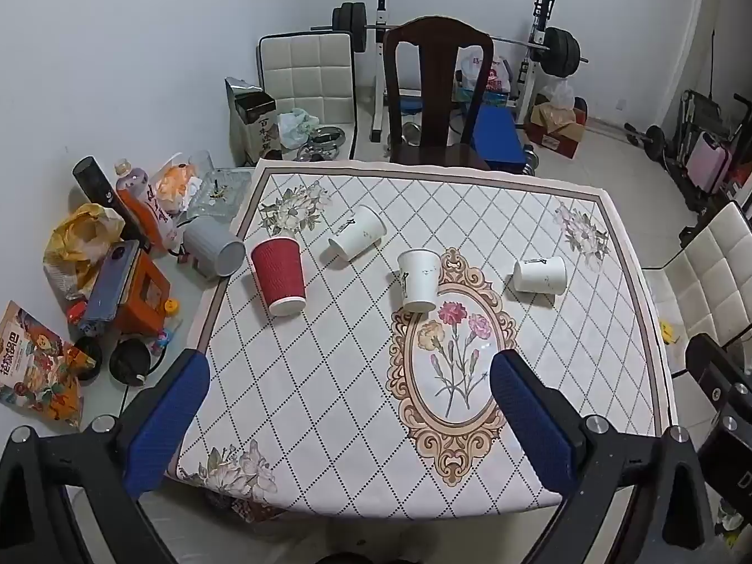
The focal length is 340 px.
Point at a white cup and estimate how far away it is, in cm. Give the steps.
Location: (418, 279)
Edge pixels: (418, 249), (418, 313)
Size in pixels = 313 - 249 = 64 px
Physical size: about 10.1 cm
Depth = focal length * physical size / size in pixels = 340 * 10.1 / 64 = 53.7 cm
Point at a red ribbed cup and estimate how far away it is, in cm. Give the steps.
Location: (278, 276)
Edge pixels: (272, 237), (284, 316)
Size in pixels = sqrt((284 - 272)^2 + (316 - 237)^2) = 80 px
Physical size: about 12.9 cm
Depth = focal length * physical size / size in pixels = 340 * 12.9 / 80 = 54.8 cm
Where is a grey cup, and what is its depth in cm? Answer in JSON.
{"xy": [214, 245], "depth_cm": 55.9}
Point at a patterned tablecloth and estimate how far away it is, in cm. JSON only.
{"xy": [345, 403], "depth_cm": 46.2}
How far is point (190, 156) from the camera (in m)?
0.759
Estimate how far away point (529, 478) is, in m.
0.360
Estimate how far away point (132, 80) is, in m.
0.598
